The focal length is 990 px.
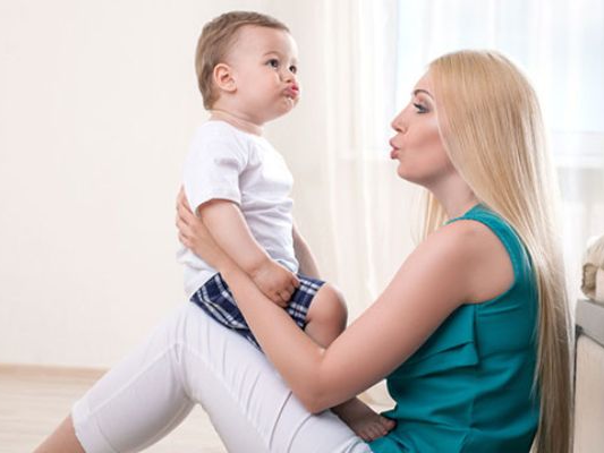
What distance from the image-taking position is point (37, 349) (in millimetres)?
3920

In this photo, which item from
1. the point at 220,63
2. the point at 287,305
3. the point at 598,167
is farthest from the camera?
the point at 598,167

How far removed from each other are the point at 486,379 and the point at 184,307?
1.61 feet

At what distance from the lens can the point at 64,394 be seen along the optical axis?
11.2 feet

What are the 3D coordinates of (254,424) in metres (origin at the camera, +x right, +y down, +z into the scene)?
(-0.07, 0.27, 1.35)

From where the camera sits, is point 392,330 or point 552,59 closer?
point 392,330

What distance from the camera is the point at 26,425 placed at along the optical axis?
2.79 meters

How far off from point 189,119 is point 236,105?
6.71 feet

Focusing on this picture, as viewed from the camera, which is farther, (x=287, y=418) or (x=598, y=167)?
(x=598, y=167)

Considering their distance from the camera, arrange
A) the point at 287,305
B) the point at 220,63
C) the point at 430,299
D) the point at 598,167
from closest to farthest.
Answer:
the point at 430,299, the point at 287,305, the point at 220,63, the point at 598,167

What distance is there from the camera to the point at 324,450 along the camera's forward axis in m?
1.28

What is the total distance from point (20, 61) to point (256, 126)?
7.71ft

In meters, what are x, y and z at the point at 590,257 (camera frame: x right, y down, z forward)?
(0.48, 0.05, 1.63)

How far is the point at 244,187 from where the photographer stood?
1.77 meters

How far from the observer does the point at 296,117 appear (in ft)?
12.0

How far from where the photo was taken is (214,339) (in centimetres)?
143

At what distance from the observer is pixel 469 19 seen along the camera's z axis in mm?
3619

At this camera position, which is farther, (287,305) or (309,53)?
(309,53)

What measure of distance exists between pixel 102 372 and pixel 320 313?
2.55 metres

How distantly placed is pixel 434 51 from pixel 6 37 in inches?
67.3

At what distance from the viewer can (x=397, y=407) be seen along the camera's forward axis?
138cm

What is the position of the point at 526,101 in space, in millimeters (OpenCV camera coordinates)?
(305, -170, 1341)

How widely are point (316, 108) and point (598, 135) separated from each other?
1.03 meters
